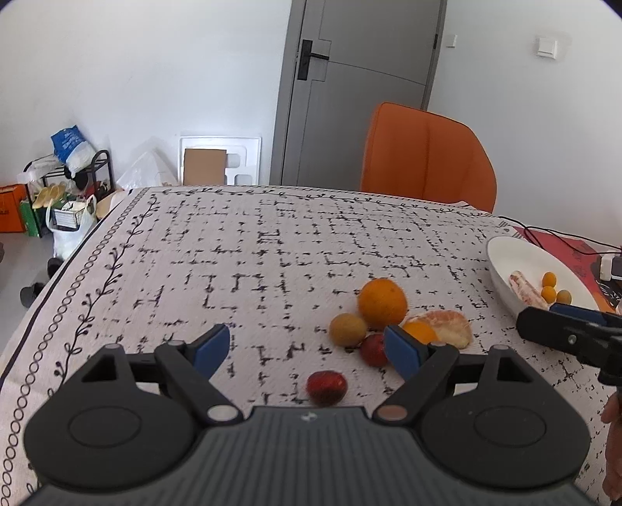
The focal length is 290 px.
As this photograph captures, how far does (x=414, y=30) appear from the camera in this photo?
119.4 cm

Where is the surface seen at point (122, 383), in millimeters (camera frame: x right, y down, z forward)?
(-51, 34, 62)

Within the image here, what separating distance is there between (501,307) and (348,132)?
148.5 cm

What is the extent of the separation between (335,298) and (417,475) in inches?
8.32

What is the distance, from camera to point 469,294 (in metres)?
0.285

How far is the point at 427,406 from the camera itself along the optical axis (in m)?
0.064

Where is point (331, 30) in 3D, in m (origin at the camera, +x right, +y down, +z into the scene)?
(0.121, -1.210, 1.176)

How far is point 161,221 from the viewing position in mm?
320

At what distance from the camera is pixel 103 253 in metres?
0.255

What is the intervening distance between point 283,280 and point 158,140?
5.143 ft

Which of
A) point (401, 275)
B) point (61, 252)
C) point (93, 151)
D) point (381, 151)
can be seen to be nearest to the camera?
point (401, 275)

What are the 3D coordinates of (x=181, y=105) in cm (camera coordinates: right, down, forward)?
(-69.3, -84.2, 131.1)

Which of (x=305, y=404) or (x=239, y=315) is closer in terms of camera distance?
(x=305, y=404)

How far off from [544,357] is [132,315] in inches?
15.57

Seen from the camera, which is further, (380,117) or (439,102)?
(439,102)

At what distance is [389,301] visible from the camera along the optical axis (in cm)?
21.8

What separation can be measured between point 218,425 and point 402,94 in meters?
1.799

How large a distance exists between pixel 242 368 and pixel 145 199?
12.04 inches

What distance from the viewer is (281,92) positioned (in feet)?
4.444

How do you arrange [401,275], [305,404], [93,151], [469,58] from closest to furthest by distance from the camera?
[305,404] → [401,275] → [469,58] → [93,151]

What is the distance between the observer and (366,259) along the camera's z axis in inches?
12.13

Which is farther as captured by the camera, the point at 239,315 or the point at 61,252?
the point at 61,252

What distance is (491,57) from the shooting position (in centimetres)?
89.0
